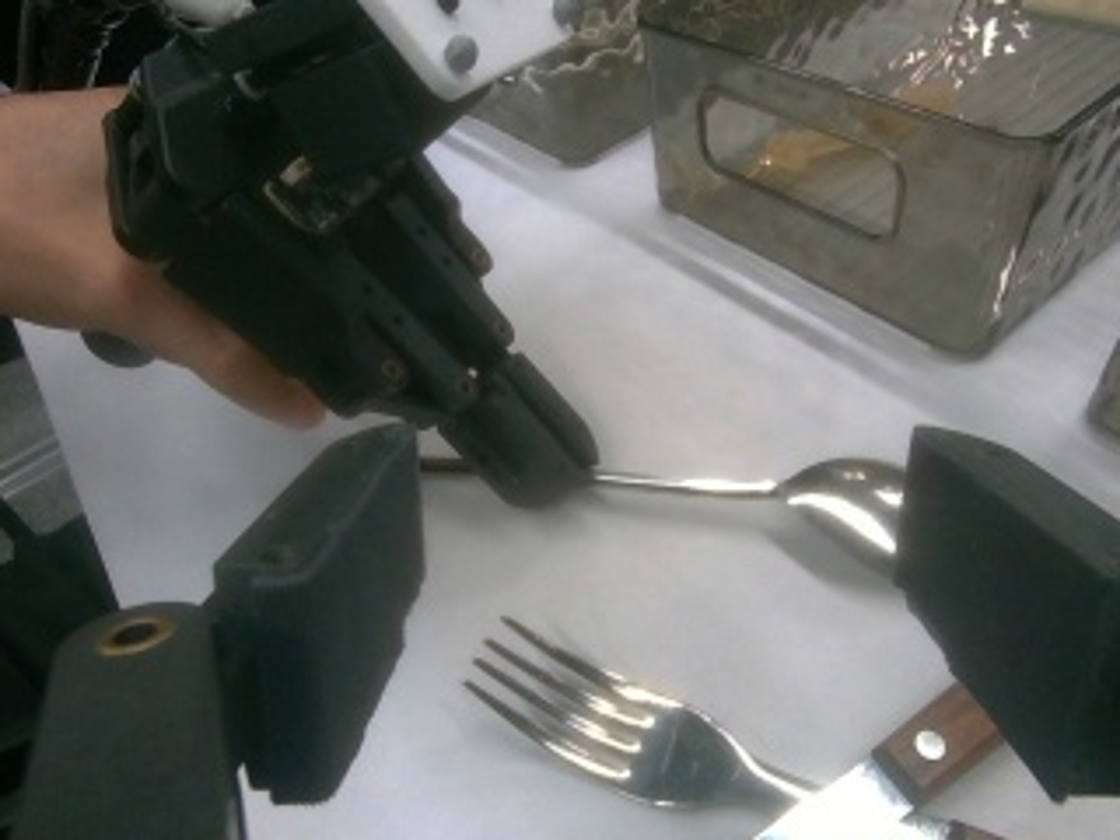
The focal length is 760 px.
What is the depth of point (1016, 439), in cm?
22.0
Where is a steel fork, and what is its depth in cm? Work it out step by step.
Position in the image: (635, 736)
Endpoints: (613, 785), (659, 694)
Size in pixels = √((659 - 613)² + (785 - 694)²) = 102 px
True size ≈ 2.3 cm
Depth = focal length × true size / size in pixels = 760 × 2.3 / 102 = 17.1 cm
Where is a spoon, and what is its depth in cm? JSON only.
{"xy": [841, 491], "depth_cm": 20.3}
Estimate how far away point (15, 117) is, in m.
0.174
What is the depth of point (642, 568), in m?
0.208
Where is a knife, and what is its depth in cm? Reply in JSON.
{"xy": [897, 775], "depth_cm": 15.5}
